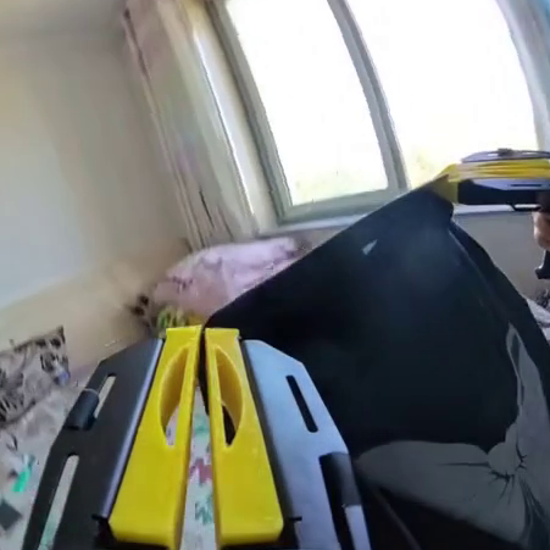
### Distance from camera: which is greater, the point at <271, 207> or the point at <26, 499>?
the point at <271, 207>

### How far does the camera sit from the point at <134, 201>?
around 2.32 metres

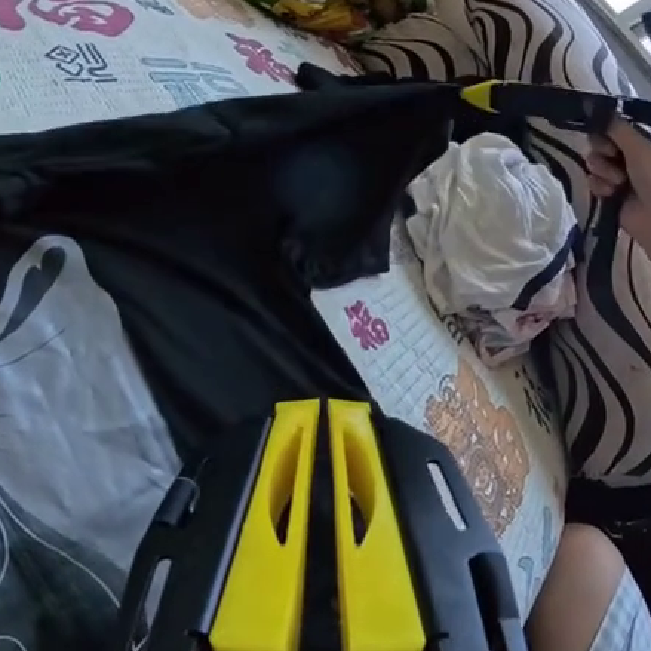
### Distance from camera: which is greater, the point at <97, 304> or the point at <616, 607>?
the point at <616, 607>

### How far does the camera sit from the point at <304, 28>?
around 0.76 metres

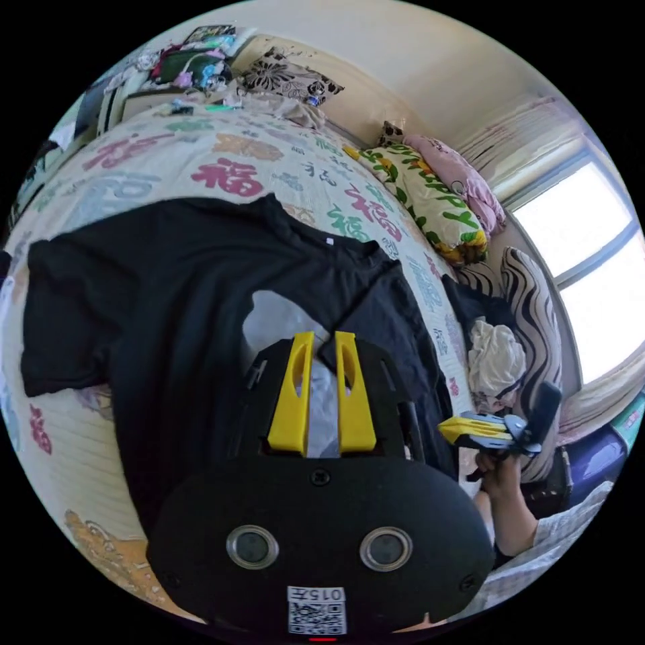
### Distance from camera: which is greater, the point at <242, 361> or the point at <301, 203>?
the point at <301, 203>

### How far does the camera sit from the point at <328, 394>?
around 0.20 metres

